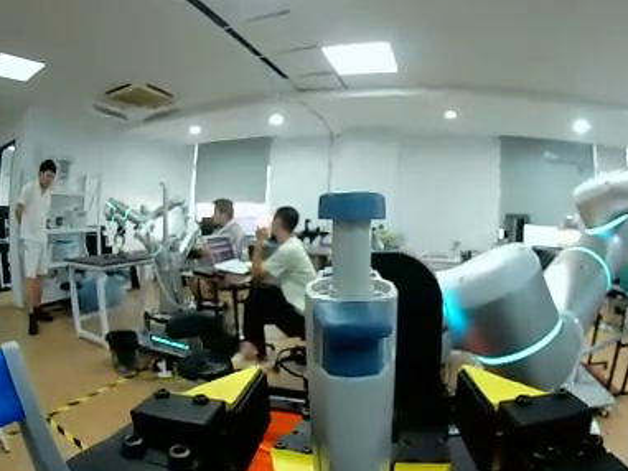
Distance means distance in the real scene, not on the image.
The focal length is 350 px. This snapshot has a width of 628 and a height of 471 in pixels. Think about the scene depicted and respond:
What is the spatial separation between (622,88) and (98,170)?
666.8 centimetres

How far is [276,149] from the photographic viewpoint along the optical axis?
5.575m

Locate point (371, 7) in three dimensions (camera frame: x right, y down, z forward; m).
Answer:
(0.352, -1.600, 2.046)

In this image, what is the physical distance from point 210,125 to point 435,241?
382.8 cm

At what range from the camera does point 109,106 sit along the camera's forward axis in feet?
12.544

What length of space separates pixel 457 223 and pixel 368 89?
2.466 m

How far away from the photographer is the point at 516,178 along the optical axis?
4613mm

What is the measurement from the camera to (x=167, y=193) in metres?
2.985

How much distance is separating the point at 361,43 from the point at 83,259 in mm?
3203

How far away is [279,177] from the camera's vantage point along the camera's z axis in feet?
18.261

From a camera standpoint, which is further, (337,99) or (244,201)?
(244,201)

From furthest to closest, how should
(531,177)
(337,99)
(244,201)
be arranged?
1. (244,201)
2. (531,177)
3. (337,99)

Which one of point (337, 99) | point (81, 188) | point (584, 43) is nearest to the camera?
point (584, 43)

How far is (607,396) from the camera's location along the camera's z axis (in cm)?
143.5

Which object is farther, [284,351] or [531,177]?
[531,177]

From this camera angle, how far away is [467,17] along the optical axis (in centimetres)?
197.7

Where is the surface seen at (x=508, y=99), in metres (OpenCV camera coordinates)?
(2.059, -1.500, 3.158)

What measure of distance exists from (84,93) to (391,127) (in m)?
4.291

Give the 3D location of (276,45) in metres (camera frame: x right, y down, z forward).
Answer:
(-0.369, -1.636, 2.698)

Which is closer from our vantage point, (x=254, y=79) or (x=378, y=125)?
(x=254, y=79)

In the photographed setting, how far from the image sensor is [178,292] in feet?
9.341

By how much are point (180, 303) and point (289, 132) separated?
3.494 m

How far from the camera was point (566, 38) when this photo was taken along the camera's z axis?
186.1 cm
